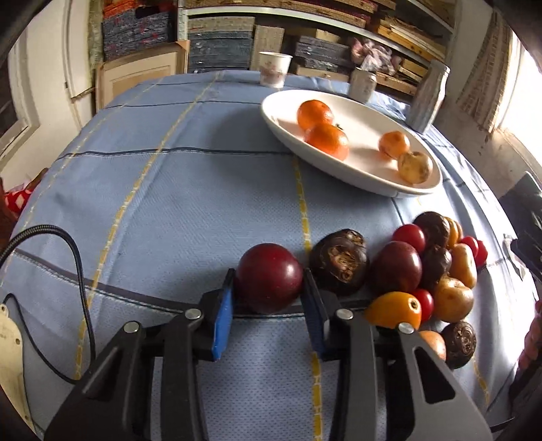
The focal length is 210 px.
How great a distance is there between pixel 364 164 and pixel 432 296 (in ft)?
0.552

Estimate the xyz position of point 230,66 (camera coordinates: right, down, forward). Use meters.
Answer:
(-0.230, -0.960, 1.000)

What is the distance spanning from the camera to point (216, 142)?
22.5cm

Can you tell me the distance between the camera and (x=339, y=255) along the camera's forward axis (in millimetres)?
124

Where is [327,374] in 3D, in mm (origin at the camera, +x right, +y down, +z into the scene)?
(35, 89, 96)

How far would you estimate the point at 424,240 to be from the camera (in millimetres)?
134

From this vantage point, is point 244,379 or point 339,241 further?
point 339,241

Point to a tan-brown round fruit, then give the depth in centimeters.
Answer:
(416,166), 18.5 centimeters

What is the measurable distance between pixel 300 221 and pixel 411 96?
5.248ft

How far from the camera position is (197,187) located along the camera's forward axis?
0.177m

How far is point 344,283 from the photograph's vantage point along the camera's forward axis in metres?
0.117

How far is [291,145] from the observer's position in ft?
0.602

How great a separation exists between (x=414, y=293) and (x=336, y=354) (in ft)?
0.288

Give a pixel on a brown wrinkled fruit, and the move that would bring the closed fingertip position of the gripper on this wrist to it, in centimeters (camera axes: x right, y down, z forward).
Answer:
[339,261], offset (4.4, -1.1, -0.8)

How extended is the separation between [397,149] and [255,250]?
220 mm

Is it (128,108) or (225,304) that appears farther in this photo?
(128,108)

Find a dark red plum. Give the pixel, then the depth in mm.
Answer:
(269, 276), 100 mm

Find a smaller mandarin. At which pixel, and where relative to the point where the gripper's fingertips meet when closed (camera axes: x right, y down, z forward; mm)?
(394, 144), offset (155, -132, 78)

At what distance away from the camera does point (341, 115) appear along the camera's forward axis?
0.307 meters

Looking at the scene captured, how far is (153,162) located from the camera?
0.636 feet

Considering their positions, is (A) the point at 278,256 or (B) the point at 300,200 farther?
(B) the point at 300,200
